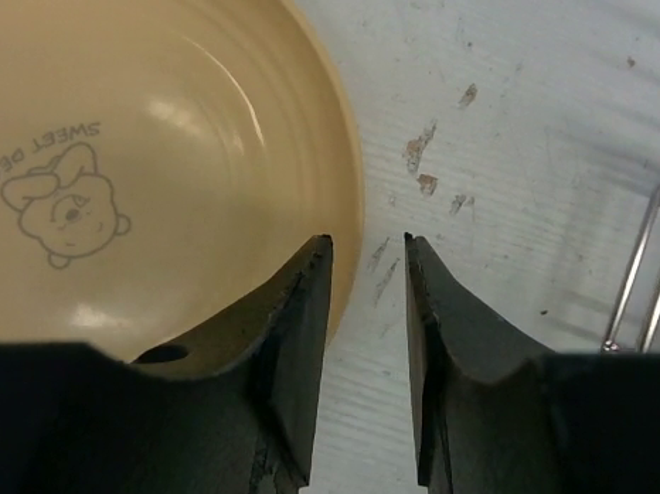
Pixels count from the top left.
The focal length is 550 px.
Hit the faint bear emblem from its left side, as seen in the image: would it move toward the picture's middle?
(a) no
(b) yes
b
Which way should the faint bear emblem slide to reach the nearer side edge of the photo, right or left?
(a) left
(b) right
a
